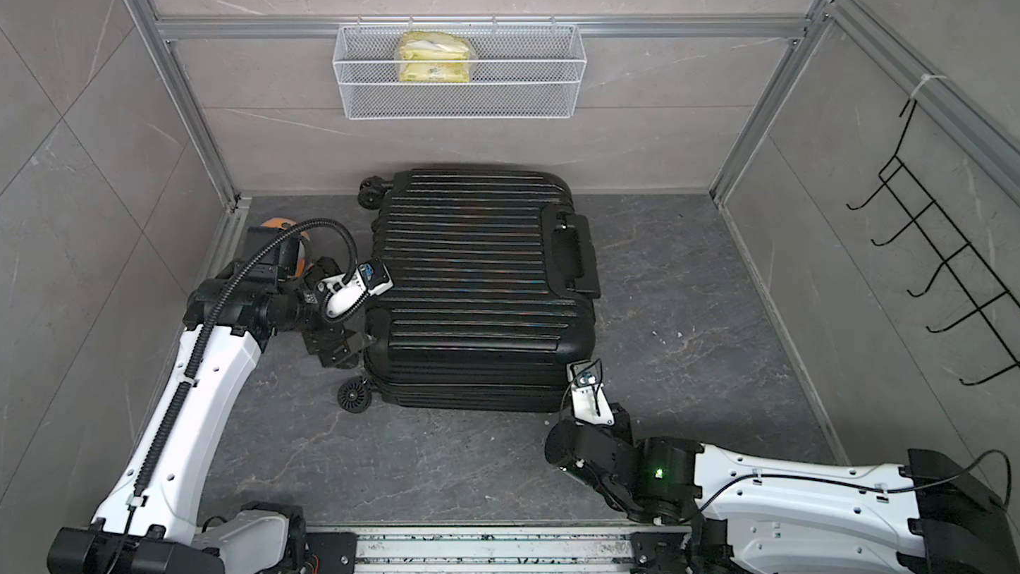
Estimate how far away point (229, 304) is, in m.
0.509
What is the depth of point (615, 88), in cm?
105.2
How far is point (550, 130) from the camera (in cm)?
111.7
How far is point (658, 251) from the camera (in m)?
1.128
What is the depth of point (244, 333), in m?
0.494
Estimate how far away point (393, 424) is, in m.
0.888
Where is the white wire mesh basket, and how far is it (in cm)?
(409, 72), 88.1 cm
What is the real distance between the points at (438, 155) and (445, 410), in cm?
58.0
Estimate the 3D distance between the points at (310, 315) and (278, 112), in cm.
61.3
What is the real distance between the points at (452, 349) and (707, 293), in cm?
61.5
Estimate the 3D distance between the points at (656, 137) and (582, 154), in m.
0.165
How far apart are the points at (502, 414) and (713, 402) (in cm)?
37.7
